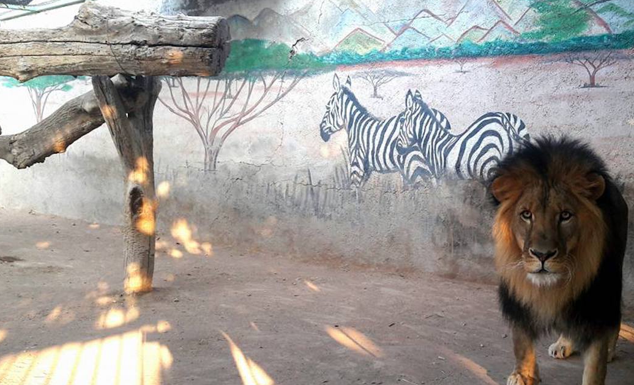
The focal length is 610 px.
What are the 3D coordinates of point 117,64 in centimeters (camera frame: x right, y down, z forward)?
(-158, -102, 490)

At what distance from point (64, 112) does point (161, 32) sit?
192cm

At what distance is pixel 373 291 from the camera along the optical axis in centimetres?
597

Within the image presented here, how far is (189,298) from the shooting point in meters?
5.70

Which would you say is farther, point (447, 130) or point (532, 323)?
point (447, 130)

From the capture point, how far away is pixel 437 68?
6218 mm

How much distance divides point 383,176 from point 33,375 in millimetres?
3974

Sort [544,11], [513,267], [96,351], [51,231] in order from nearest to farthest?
1. [513,267]
2. [96,351]
3. [544,11]
4. [51,231]

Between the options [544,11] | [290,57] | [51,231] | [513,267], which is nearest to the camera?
[513,267]

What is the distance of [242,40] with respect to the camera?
776 centimetres

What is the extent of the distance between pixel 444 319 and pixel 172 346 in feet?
7.38

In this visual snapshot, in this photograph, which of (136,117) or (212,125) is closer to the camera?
(136,117)

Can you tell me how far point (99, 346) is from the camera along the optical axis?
4406mm

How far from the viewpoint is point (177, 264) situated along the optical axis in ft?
23.7

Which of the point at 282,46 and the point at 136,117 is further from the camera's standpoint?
the point at 282,46

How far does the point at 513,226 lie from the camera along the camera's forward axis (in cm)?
330

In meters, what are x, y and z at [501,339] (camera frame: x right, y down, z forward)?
(1.43, 1.13, 4.67)

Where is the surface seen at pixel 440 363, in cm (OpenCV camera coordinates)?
(85, 118, 415)

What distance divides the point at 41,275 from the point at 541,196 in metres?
5.41

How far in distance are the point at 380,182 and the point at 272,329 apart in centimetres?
241

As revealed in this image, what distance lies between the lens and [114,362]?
408 centimetres

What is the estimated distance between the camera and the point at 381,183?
21.8 ft

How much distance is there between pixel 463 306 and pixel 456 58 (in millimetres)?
2450
